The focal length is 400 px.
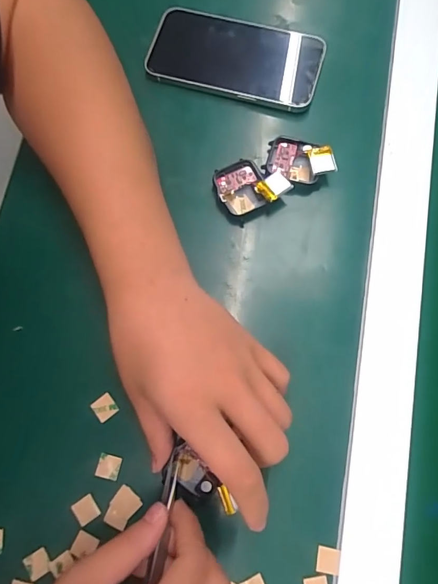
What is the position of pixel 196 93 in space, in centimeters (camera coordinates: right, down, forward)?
(-1.9, -16.9, 34.0)

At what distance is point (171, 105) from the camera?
1.117ft

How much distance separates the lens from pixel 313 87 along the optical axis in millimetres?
328

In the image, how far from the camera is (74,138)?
0.830ft

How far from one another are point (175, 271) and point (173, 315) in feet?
0.104

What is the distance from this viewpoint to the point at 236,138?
324 millimetres

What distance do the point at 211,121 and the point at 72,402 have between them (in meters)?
0.249

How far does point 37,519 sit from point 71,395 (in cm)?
8.4

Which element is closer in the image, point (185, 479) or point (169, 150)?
point (185, 479)

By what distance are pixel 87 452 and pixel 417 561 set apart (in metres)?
0.538

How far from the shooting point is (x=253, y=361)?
0.250 meters

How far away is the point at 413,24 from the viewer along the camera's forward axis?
54.1cm

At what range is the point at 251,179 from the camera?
0.317m

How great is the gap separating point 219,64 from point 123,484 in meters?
0.338

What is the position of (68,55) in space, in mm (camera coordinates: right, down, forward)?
(-95, -150, 252)

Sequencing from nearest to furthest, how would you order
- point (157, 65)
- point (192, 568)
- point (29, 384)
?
point (192, 568)
point (29, 384)
point (157, 65)

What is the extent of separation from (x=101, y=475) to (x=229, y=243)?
19.2 centimetres

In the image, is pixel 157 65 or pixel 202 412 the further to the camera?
pixel 157 65

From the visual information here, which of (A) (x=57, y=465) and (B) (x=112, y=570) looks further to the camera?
(A) (x=57, y=465)

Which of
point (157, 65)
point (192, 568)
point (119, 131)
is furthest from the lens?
point (157, 65)

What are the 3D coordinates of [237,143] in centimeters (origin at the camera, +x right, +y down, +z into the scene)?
(1.5, -12.1, 32.3)

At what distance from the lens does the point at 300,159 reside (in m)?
0.318

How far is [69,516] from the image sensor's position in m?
0.273
